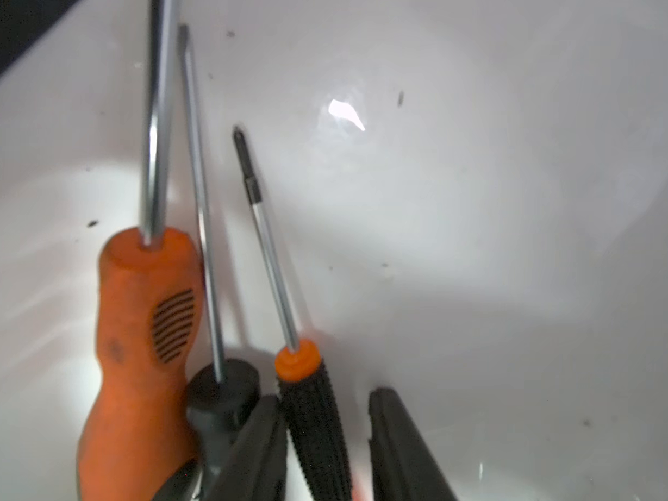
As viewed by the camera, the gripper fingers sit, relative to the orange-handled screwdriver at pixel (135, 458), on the right.
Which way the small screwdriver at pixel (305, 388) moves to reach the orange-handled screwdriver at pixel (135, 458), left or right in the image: left.
